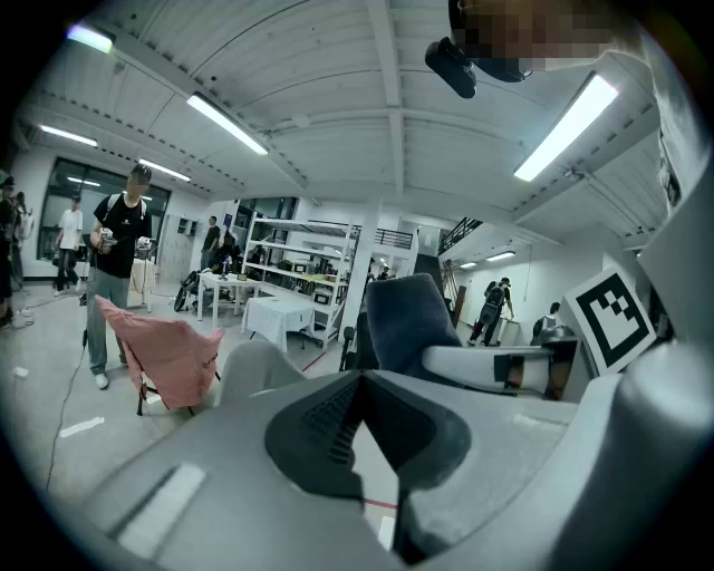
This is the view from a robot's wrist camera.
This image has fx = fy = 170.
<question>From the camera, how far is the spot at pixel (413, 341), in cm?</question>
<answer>about 15.0cm</answer>
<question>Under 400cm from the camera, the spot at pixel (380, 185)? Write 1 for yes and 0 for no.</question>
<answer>1</answer>
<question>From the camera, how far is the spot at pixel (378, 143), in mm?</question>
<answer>about 1715mm</answer>
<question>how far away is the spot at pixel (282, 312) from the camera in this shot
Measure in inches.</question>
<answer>about 66.6in</answer>
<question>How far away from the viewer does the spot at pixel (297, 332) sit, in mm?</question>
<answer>about 2742mm</answer>
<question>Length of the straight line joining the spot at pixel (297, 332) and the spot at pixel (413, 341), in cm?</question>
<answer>about 290.8cm</answer>
